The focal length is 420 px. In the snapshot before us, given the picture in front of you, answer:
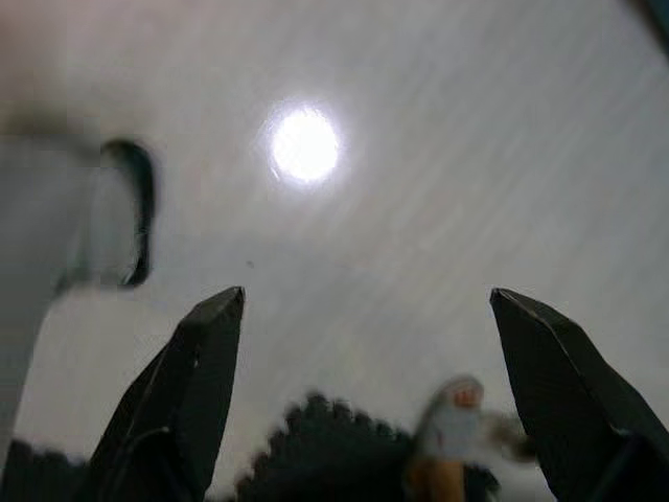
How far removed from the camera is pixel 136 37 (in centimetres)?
50.1

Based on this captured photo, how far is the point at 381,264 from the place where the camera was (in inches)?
26.70

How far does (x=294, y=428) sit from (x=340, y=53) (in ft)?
1.883

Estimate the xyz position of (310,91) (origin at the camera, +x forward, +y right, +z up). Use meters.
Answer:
(0.577, -0.033, 0.212)

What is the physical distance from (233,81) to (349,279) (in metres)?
0.329

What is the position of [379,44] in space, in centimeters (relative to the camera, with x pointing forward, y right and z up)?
(58.3, 6.2, 28.0)

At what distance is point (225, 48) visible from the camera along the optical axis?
531mm

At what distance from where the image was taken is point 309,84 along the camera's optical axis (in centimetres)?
57.4

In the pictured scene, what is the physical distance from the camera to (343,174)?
617 millimetres

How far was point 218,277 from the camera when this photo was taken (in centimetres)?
59.6

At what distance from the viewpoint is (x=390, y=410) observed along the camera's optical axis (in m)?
0.750

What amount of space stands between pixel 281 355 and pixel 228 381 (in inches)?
23.19

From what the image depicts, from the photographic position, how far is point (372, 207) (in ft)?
2.137

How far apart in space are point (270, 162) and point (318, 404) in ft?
1.293

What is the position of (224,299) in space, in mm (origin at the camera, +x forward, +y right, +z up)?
(105, -28, -13)

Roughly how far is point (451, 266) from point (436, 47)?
0.342m

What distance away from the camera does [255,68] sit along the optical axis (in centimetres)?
54.8

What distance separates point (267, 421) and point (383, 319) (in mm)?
251
